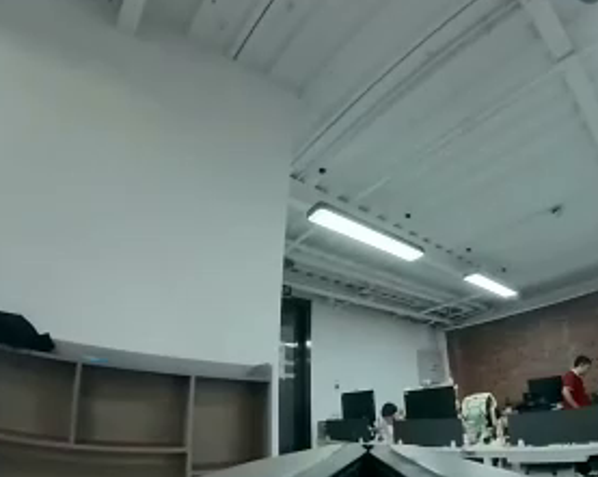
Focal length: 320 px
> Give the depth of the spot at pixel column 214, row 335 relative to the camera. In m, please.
about 1.11 m
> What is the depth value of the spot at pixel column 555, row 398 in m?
about 3.20 m
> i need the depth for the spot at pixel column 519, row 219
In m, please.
about 2.90 m
